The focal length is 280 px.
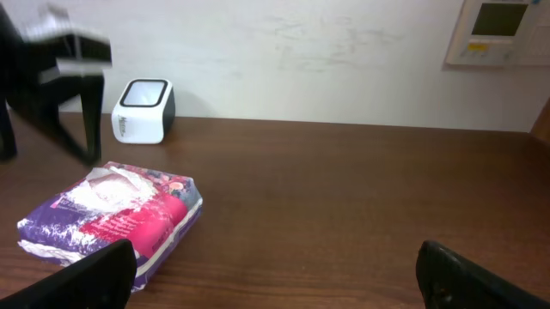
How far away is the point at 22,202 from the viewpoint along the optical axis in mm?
362

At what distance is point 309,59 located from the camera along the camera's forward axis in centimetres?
56.7

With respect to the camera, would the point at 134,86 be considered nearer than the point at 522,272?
No

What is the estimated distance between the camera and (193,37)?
0.550 m

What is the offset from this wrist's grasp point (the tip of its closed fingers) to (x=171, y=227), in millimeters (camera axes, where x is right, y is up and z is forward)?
(-95, -35, 168)

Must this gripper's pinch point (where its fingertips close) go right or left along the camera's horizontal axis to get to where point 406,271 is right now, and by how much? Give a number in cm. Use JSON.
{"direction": "right", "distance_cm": 14.1}

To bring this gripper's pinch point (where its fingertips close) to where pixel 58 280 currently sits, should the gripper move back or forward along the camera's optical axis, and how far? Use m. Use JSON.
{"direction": "back", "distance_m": 0.029}

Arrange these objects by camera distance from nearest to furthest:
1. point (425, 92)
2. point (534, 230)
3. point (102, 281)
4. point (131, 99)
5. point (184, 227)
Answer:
point (102, 281)
point (184, 227)
point (534, 230)
point (131, 99)
point (425, 92)

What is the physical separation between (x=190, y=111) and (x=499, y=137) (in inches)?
26.92

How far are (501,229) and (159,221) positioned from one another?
41.1 centimetres

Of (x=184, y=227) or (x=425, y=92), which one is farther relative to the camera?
(x=425, y=92)

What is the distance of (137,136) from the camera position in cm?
50.4

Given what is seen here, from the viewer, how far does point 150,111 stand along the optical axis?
0.493 meters

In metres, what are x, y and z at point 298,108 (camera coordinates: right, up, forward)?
(0.058, 0.100, 0.619)

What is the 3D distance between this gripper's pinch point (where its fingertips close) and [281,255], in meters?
0.223

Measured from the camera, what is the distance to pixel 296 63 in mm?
571

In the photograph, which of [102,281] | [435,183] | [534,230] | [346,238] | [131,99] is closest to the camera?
[102,281]

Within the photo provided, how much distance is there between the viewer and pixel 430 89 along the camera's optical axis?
59.2cm

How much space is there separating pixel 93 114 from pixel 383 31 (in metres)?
0.519

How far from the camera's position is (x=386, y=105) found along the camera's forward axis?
0.612 meters

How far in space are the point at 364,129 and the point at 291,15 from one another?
27.9cm

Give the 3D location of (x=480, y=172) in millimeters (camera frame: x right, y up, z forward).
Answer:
(359, -32, 476)

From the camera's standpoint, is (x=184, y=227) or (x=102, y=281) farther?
(x=184, y=227)

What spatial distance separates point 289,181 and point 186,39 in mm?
357

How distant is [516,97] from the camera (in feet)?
1.955

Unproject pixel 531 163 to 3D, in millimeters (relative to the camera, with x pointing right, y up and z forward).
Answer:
(477, -18, 509)

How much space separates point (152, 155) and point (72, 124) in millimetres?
241
